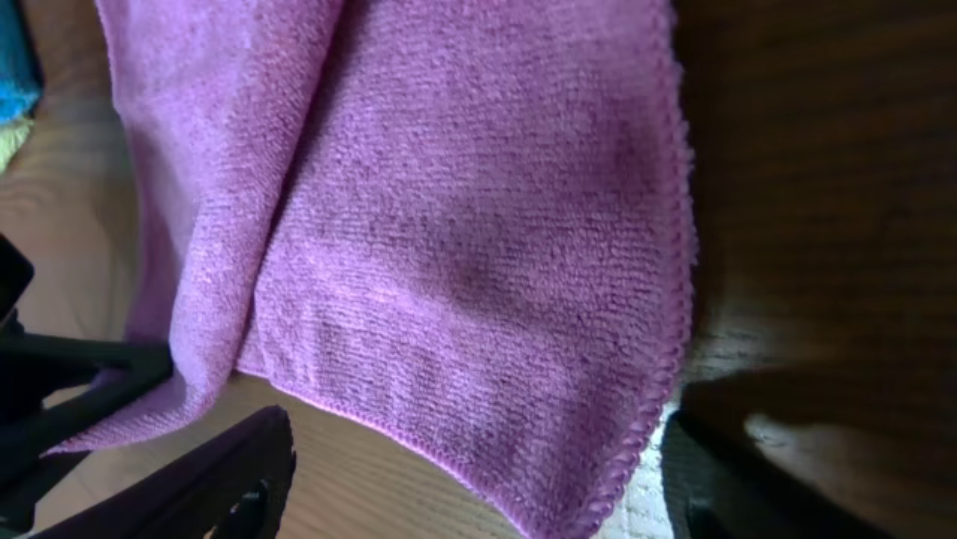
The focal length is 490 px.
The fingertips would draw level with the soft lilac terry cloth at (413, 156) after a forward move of 4.6 cm.
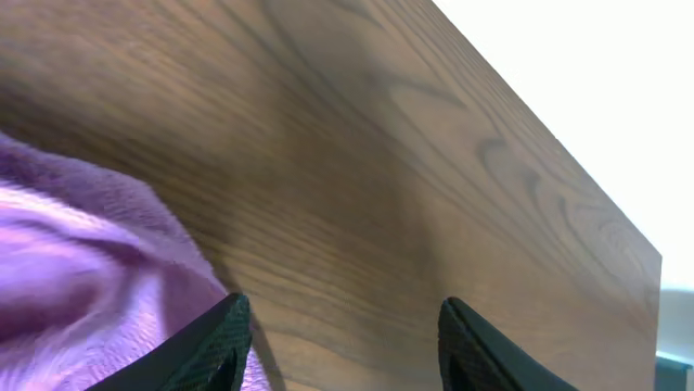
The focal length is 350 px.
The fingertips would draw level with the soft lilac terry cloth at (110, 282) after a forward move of 6.2 cm.
